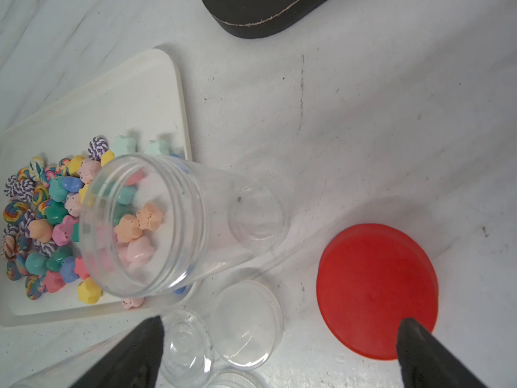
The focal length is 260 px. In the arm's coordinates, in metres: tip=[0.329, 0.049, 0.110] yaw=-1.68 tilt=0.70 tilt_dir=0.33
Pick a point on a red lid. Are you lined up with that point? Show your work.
Red lid: at (377, 284)
Going straight down, the gripper lands at: (320, 289)
Offset right in the picture ~ 0.034 m
Offset up in the picture ~ 0.006 m
Picture right, in the arm's axes = (cos(yaw), sin(yaw)) = (cos(-1.68), sin(-1.68)) = (-0.109, -0.994)
Picture up, in the arm's axes = (-sin(yaw), cos(yaw)) = (0.994, -0.109)
Move = offset right * picture right + offset up * picture up = 0.034 * (-0.109, -0.994) + 0.006 * (0.994, -0.109) = (0.002, -0.034) m
Target = tip + move = (0.329, 0.049) + (0.002, -0.034) = (0.331, 0.015) m
Length of the move = sqrt(0.002**2 + (-0.034)**2) = 0.034 m
Lined up (within 0.02 m)? 0.034 >= 0.02, so no
